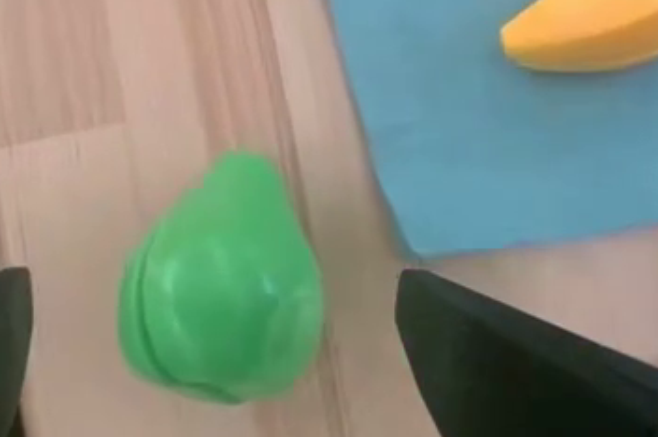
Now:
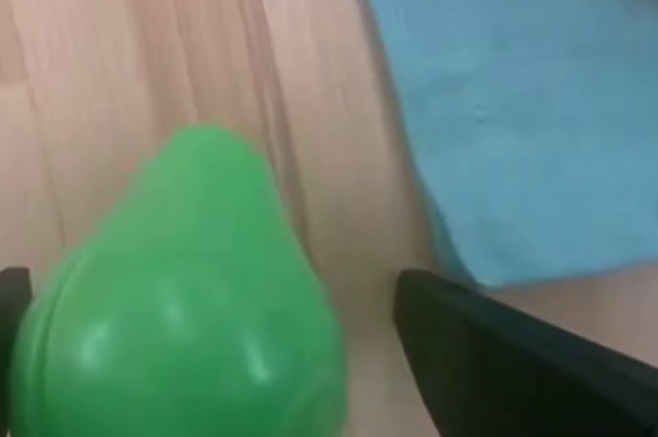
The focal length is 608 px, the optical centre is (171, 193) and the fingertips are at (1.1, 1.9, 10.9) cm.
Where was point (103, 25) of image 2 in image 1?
[177, 88]
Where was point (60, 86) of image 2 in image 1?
[146, 127]
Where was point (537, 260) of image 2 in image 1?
[453, 239]
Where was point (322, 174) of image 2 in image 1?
[319, 190]
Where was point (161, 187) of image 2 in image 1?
[215, 188]
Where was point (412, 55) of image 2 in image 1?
[376, 111]
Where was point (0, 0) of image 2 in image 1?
[109, 69]
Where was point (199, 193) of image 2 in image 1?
[239, 192]
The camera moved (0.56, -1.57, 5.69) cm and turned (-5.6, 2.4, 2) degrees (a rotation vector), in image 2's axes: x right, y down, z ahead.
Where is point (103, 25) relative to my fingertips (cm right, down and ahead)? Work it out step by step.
Match in image 1: (177, 88)
Lens distortion: small
Without the rotation = (177, 88) rotated by (5.6, -2.4, -2) degrees = (147, 26)
Shift in x = 147 - 103 = 44 px
Pixels from centre = 147 - 171 = -24 px
Depth = (focal length × move right - pixels from centre × move ahead) / shift = (608 × 0.56 - (-24) × 5.69) / 44 = (340.48 - (-136.56)) / 44 = 477.04 / 44 = 10.8 cm
Right of the camera = (x - centre x) × depth / focal length = (103 - 171) × 10.8 / 608 = -1.2 cm
Down from the camera = (y - centre y) × depth / focal length = (25 - 193) × 10.8 / 608 = -3.0 cm
From the fingertips = (right, down, depth) - fingertips = (-1.2, -3.0, 10.8) - (1.1, 1.9, 10.9) = (-2.3, -4.9, -0.1) cm
Between the fingers? no
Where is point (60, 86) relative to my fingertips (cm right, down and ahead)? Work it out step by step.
Match in image 1: (146, 127)
Lens distortion: small
Without the rotation = (146, 127) rotated by (5.6, -2.4, -2) degrees = (116, 67)
Shift in x = 116 - 60 = 56 px
Pixels from centre = 116 - 171 = -55 px
Depth = (focal length × move right - pixels from centre × move ahead) / shift = (608 × 0.56 - (-55) × 5.69) / 56 = (340.48 - (-312.95)) / 56 = 653.43 / 56 = 11.7 cm
Right of the camera = (x - centre x) × depth / focal length = (60 - 171) × 11.7 / 608 = -2.1 cm
Down from the camera = (y - centre y) × depth / focal length = (86 - 193) × 11.7 / 608 = -2.1 cm
From the fingertips = (right, down, depth) - fingertips = (-2.1, -2.1, 11.7) - (1.1, 1.9, 10.9) = (-3.2, -4.0, 0.8) cm
Between the fingers? no
